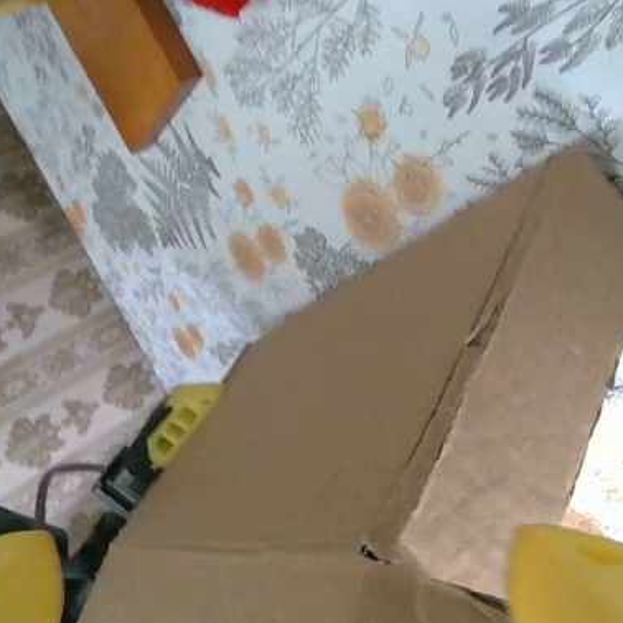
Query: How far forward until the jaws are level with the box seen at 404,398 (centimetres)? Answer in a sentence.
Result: Counting only the direction the gripper points, the box seen at 404,398 is ahead of the jaw tips by 8.6 cm.
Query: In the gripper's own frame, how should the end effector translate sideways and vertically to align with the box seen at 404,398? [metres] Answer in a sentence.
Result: In the gripper's own frame, pointing the fingers straight at the box seen at 404,398 calls for a shift of 0.036 m right and 0.027 m down.
